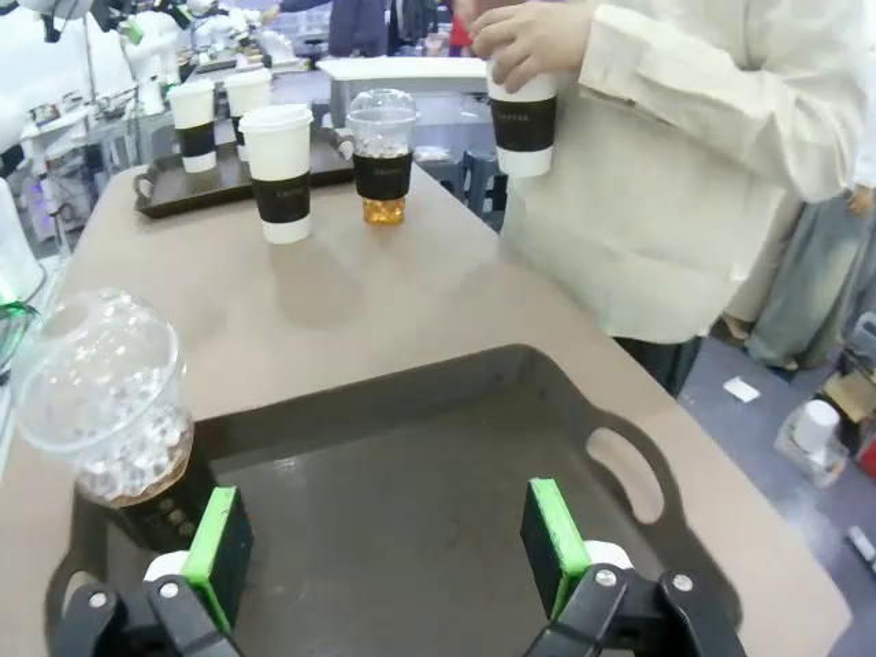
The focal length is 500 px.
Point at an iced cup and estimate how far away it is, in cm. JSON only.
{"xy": [381, 119], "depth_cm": 55.9}
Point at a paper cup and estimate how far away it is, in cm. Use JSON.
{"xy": [275, 130], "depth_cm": 50.4}
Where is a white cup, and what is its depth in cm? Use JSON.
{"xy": [189, 99], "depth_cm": 72.4}
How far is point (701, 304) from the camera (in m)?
0.51
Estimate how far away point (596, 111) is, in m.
0.46
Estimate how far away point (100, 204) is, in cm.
73.9
